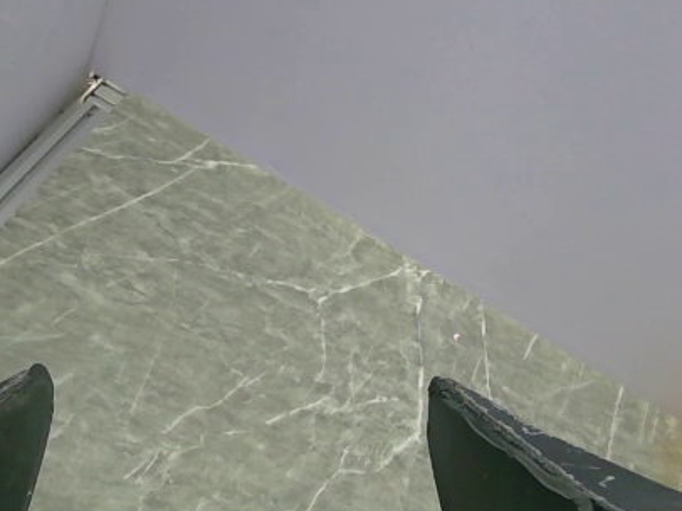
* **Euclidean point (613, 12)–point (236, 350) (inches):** 19.1
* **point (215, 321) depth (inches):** 25.9
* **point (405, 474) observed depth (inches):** 26.0
